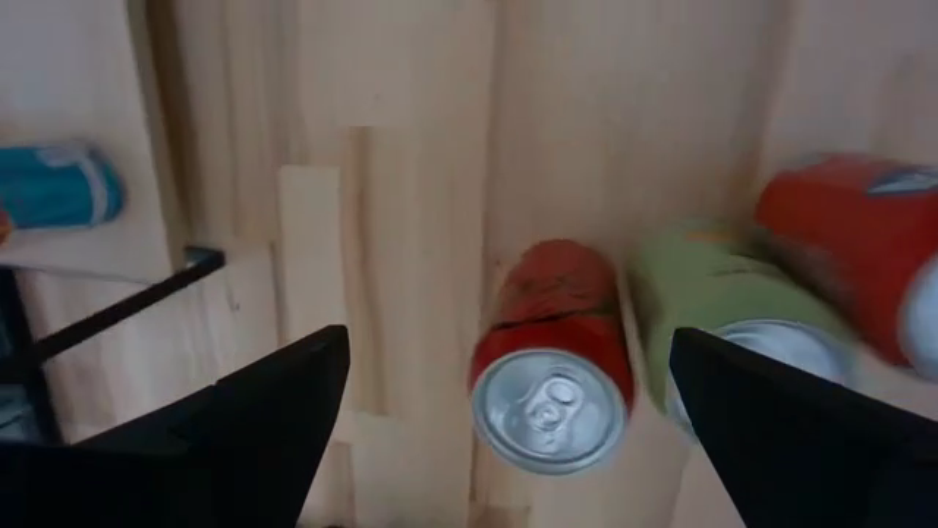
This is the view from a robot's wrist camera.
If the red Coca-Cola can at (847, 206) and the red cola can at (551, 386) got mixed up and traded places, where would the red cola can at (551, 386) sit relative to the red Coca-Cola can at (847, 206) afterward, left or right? right
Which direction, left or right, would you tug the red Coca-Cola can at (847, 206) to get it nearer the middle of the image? left
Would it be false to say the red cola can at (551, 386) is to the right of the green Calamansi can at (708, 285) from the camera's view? yes
